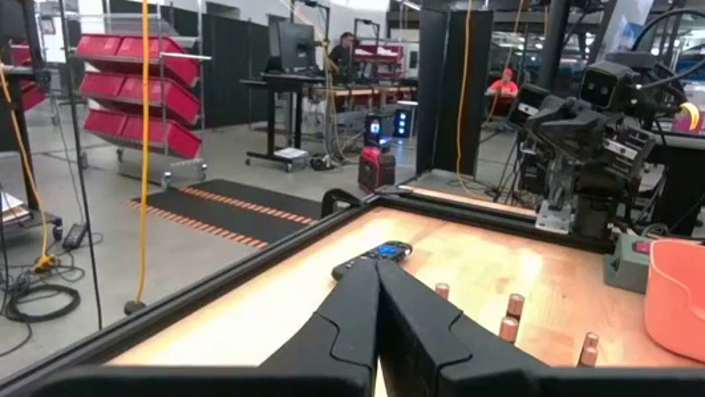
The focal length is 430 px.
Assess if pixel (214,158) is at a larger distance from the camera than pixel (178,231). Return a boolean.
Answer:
True
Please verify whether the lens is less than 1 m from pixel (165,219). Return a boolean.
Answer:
False
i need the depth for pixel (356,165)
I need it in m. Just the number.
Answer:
4.7
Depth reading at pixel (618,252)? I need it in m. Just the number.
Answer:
0.6
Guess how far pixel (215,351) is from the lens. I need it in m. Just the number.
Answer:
0.4
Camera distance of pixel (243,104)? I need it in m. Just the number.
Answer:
5.1
